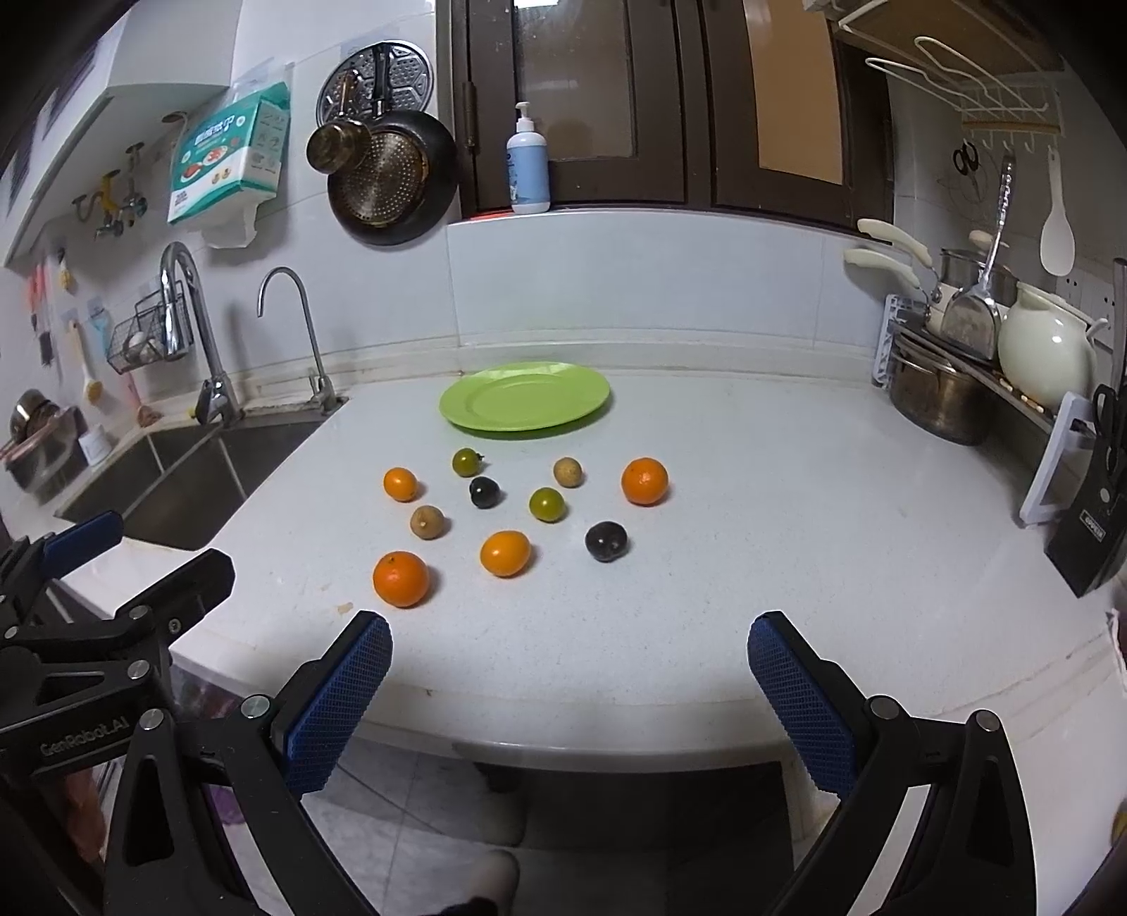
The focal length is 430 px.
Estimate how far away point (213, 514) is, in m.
0.427
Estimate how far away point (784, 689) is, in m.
0.082
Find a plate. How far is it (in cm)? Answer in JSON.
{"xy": [518, 395], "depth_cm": 58.2}
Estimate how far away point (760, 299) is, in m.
0.588
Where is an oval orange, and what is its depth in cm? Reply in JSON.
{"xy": [401, 577], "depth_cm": 27.6}
